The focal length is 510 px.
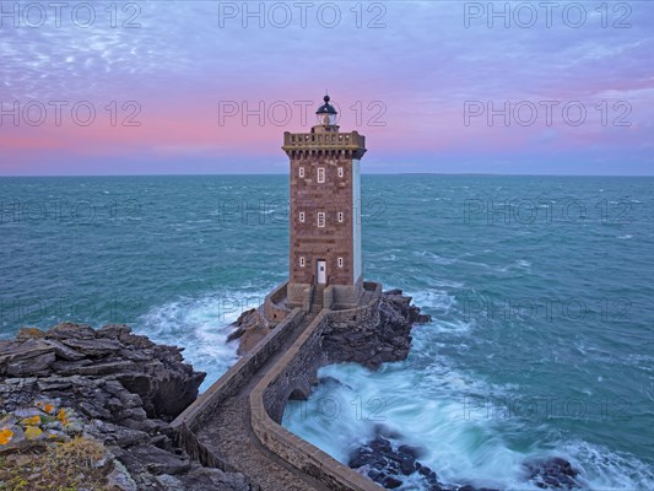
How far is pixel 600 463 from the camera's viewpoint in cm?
2082

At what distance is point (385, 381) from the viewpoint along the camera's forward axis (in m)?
27.4

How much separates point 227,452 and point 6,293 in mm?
35923

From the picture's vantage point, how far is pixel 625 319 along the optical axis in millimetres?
37039

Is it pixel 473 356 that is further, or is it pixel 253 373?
pixel 473 356

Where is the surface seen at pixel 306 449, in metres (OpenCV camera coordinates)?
(-0.61, 6.00, 15.10)

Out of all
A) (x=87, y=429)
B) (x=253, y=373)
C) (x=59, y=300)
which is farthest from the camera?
(x=59, y=300)

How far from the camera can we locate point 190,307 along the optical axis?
39.7 meters

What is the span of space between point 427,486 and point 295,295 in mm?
13480

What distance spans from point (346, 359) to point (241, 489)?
1573cm

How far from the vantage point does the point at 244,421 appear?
689 inches

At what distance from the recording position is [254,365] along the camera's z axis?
21.5m

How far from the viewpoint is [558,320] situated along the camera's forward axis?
3718 cm

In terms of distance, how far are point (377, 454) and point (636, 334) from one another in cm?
2341

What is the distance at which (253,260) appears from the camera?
56450 millimetres

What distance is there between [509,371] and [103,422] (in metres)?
23.4

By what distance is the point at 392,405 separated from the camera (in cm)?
2475

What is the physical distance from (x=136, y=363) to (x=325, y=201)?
14.7 m

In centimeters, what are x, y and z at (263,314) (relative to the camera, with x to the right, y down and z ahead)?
(-362, 394, 2925)

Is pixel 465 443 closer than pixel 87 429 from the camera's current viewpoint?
No

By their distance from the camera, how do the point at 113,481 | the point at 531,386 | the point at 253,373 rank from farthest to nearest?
the point at 531,386, the point at 253,373, the point at 113,481

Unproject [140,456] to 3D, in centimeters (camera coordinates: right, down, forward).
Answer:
(-417, 472, 1160)

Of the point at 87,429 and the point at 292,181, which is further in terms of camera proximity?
the point at 292,181
